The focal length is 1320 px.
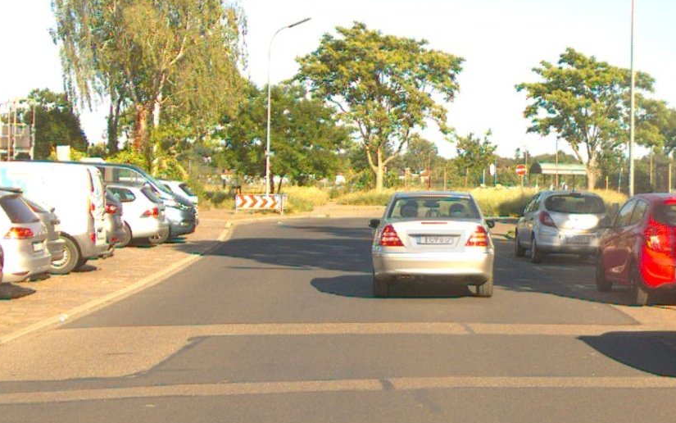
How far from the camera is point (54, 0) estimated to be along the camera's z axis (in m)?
68.0

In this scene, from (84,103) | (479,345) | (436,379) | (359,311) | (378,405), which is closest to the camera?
(378,405)

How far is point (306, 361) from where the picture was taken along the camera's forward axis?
12144 mm

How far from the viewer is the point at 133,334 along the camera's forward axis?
48.2 ft

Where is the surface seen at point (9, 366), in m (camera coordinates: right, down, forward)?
(-3.01, 1.36, 12.61)

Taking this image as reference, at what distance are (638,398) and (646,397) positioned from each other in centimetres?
10

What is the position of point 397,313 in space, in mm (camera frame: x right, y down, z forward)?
(747, 1210, 16465)

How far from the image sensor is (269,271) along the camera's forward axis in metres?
24.9

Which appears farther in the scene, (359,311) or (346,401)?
(359,311)

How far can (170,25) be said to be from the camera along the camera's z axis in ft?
198

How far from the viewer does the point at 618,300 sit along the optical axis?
60.5 feet

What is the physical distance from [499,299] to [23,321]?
6306mm

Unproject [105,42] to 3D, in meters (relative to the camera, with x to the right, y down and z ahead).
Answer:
(-12.37, -8.65, 72.34)

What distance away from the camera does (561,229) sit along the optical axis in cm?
2701

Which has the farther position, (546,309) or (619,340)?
(546,309)

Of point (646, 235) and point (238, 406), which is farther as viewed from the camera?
point (646, 235)

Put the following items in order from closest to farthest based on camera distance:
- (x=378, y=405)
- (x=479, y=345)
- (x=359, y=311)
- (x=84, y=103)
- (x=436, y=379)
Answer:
(x=378, y=405), (x=436, y=379), (x=479, y=345), (x=359, y=311), (x=84, y=103)

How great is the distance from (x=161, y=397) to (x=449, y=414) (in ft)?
7.79

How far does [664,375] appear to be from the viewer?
11305 mm

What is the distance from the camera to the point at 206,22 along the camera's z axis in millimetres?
63492

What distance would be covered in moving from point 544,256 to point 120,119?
51.2m

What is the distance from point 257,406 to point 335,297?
365 inches

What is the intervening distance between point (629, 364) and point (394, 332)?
3.14m
